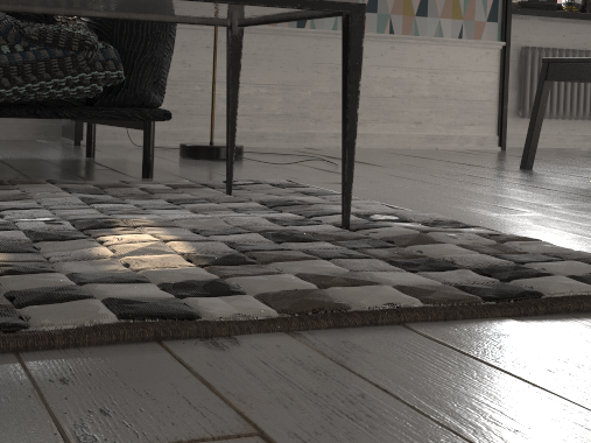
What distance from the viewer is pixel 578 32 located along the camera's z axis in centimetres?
611

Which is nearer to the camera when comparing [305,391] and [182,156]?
[305,391]

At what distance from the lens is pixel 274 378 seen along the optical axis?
3.51 ft

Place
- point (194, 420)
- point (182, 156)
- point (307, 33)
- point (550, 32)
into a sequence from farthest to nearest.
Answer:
point (550, 32), point (307, 33), point (182, 156), point (194, 420)

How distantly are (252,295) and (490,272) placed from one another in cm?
41

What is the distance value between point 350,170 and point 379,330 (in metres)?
0.76

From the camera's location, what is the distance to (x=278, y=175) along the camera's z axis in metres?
3.48

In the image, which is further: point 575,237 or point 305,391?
point 575,237

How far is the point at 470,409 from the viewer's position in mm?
986

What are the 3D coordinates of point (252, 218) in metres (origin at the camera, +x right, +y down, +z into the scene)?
(-0.09, -0.01, 2.14)

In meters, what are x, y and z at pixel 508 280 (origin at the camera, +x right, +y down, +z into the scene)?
(0.32, 0.09, 1.55)

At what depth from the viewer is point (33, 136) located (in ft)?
16.2

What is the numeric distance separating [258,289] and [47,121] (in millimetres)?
3779

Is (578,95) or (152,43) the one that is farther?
(578,95)

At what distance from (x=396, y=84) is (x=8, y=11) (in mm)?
3189

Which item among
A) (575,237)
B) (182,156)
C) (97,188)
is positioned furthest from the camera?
(182,156)

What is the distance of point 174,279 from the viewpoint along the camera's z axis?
1.46 m

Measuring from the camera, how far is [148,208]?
2.33m

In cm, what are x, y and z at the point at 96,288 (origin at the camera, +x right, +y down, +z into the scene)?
(-26, 8, 136)

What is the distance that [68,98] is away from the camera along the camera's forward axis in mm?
3028

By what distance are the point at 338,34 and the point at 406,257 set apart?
359cm

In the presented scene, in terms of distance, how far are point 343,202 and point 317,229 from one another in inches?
2.9

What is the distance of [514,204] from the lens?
2.82 meters
